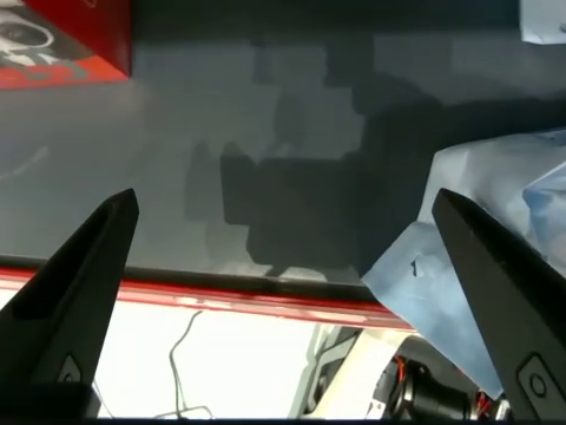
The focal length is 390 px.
Looking through the camera, the point at (27,163) is about 21.9 centimetres away.
Comparing the point at (434,405) with the point at (341,112), the nearer to the camera is the point at (341,112).
Seen from the camera, the point at (93,104) lies at a depth of 21.6 centimetres.
Measured from the camera, the point at (414,143) is 20.2 centimetres away.
The real-world distance between the point at (434,405) and the point at (414,143) is approximately 84.8 centimetres.
